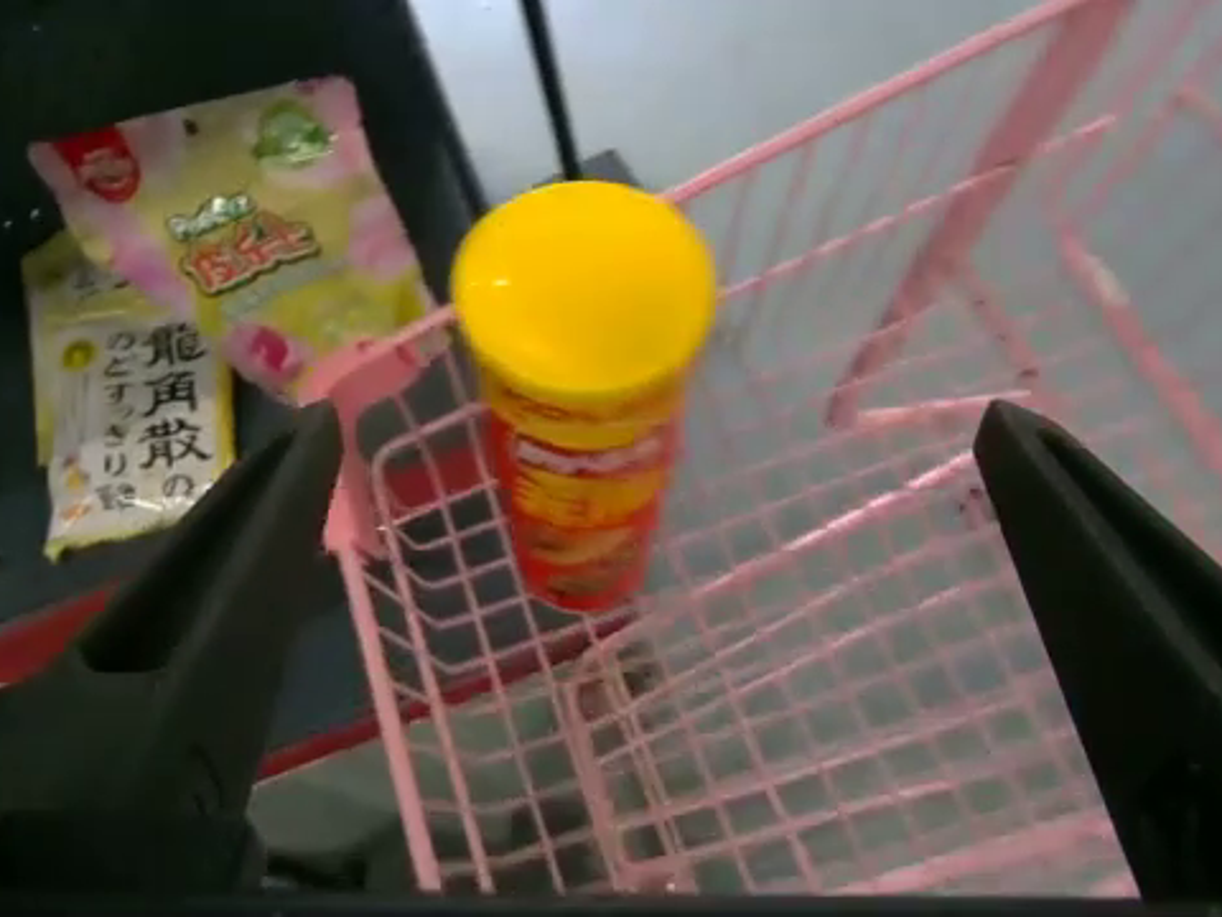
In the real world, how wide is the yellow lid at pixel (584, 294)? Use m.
0.065 metres
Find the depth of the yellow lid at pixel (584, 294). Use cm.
20.8 centimetres
